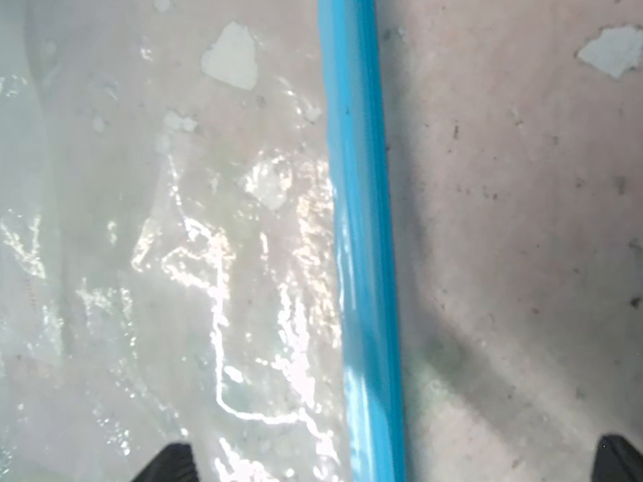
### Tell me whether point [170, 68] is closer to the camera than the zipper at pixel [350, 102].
No.

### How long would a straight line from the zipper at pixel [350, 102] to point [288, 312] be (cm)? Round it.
6 cm.

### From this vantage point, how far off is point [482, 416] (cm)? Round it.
12 cm.

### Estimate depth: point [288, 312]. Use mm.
148 mm.

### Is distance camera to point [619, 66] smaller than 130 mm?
Yes.

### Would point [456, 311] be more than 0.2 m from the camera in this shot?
No.

